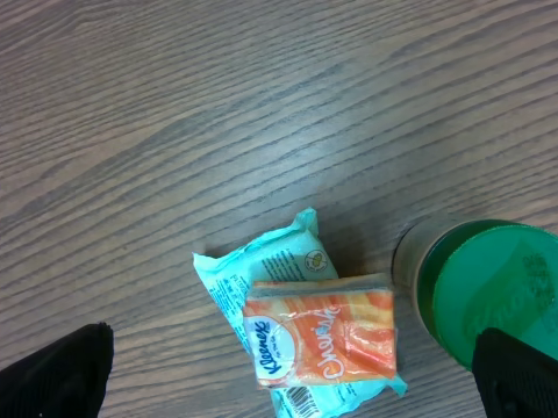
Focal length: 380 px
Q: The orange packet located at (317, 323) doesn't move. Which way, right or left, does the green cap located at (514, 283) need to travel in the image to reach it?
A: left
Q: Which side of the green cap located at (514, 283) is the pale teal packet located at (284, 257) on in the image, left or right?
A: left
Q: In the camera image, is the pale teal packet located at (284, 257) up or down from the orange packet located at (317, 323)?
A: up
